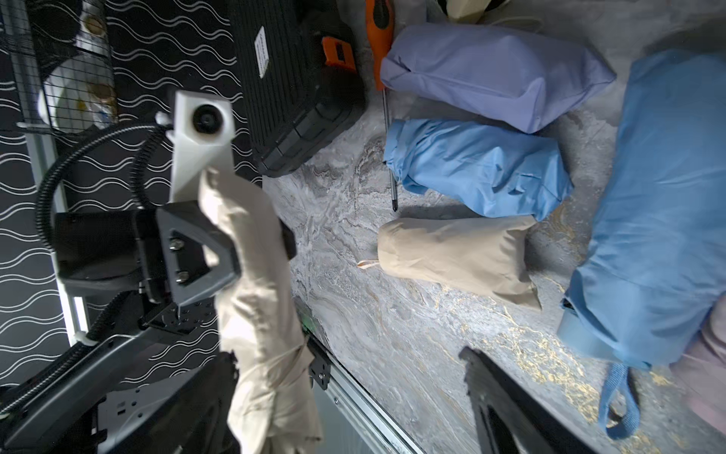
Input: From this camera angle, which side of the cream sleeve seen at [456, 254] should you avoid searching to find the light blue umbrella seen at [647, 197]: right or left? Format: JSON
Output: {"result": "left"}
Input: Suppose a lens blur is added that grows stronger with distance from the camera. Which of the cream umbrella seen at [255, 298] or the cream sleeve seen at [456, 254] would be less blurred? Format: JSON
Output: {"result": "the cream umbrella"}
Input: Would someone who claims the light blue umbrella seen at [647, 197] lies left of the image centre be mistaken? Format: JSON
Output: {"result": "yes"}
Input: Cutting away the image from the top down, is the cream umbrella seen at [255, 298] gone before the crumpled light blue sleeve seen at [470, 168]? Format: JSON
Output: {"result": "no"}
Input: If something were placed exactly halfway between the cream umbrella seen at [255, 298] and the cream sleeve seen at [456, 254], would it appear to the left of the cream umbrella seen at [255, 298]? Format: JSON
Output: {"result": "no"}
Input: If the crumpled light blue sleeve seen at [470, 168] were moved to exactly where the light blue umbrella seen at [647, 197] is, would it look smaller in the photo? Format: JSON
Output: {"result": "no"}
